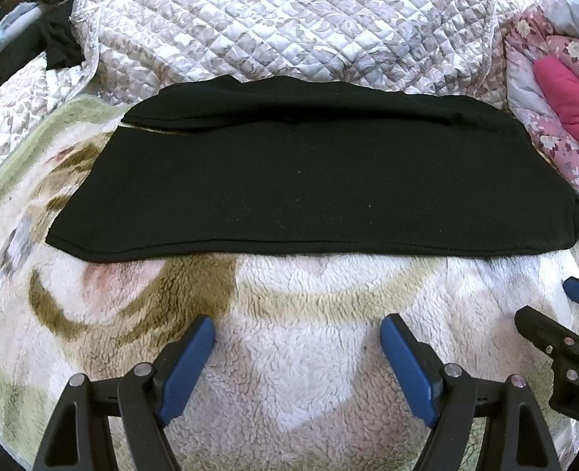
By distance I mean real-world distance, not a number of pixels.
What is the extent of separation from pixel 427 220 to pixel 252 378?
14.0 centimetres

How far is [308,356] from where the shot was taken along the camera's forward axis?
10.1 cm

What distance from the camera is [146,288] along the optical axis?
0.13 metres

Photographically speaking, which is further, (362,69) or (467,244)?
(362,69)

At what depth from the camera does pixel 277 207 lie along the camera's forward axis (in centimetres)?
15.8

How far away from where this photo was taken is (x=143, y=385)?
59mm

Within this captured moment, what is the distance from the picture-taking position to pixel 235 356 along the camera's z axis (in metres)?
0.10

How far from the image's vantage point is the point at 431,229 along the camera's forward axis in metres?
0.14

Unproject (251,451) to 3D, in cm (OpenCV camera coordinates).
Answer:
(-1.6, 8.6, 7.4)

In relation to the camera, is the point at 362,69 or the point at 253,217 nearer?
the point at 253,217

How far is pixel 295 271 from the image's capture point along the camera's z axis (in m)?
0.13

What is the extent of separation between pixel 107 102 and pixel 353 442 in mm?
584

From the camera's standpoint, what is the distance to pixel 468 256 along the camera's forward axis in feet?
0.43

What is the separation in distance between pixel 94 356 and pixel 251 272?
0.10 meters

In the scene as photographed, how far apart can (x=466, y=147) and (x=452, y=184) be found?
0.287 ft

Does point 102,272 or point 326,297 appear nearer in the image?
point 326,297

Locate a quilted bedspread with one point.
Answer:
(283, 22)

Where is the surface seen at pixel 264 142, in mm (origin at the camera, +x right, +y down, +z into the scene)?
(-23, -84, 218)

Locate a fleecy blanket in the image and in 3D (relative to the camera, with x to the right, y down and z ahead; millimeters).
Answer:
[300, 337], at (5, 46, 107)
